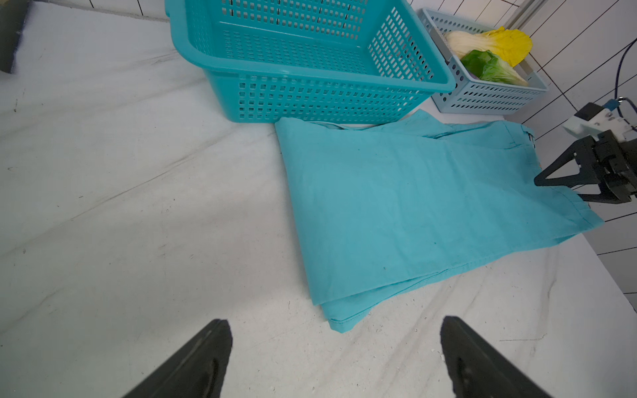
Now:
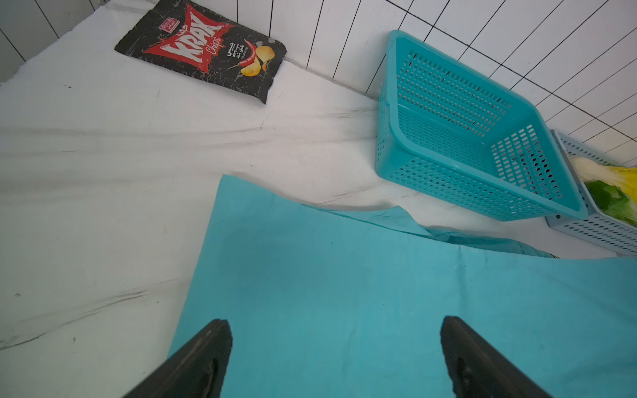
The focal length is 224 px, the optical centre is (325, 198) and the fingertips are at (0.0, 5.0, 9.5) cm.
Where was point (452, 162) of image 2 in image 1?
[280, 68]
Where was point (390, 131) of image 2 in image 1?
[179, 52]
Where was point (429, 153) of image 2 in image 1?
[244, 65]
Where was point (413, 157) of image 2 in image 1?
[237, 79]
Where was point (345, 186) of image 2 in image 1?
[184, 147]
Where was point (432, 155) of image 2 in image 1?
[250, 66]
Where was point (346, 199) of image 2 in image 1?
[188, 163]
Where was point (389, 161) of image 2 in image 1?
[225, 96]
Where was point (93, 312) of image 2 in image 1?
out of view
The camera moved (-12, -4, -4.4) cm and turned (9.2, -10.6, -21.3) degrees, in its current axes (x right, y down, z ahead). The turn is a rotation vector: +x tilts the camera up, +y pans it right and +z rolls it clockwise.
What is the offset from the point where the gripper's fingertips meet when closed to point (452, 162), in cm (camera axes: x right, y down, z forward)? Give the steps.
In image 1: (280, 68)
Lens distortion: small
Without the rotation = (280, 68) rotated by (-9.2, 10.6, 21.3) degrees = (363, 112)
Shift in x = 363 - 452 = -89 px
Pixels from centre = 363 - 325 = 38 px
Depth = (focal length × move right - pixels from centre × move ahead) / shift = (224 × (-12) - 38 × (-4.4)) / (-89) = (-2688 - (-167.2)) / (-89) = -2520.8 / (-89) = 28.3 cm
Right of the camera ≈ 16.0 cm
Down from the camera ≈ -4.3 cm
From the fingertips = (right, down, depth) - fingertips = (16.0, -4.3, 28.3) - (0.0, 5.0, 9.5) = (16.0, -9.3, 18.8) cm
If I closed now, would that point be between the fingertips? no
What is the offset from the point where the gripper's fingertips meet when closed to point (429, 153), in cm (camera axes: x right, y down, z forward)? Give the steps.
In image 1: (244, 65)
Lens distortion: small
Without the rotation = (244, 65) rotated by (-9.2, 10.6, 21.3) degrees = (333, 102)
Shift in x = 333 - 429 = -96 px
Pixels from centre = 333 - 325 = 8 px
Depth = (focal length × move right - pixels from centre × move ahead) / shift = (224 × (-12) - 8 × (-4.4)) / (-96) = (-2688 - (-35.2)) / (-96) = -2652.8 / (-96) = 27.6 cm
Right of the camera ≈ 12.8 cm
Down from the camera ≈ -5.2 cm
From the fingertips = (right, down, depth) - fingertips = (12.8, -5.2, 27.6) - (0.0, 5.0, 9.5) = (12.8, -10.2, 18.1) cm
If I closed now, would that point be between the fingertips? no
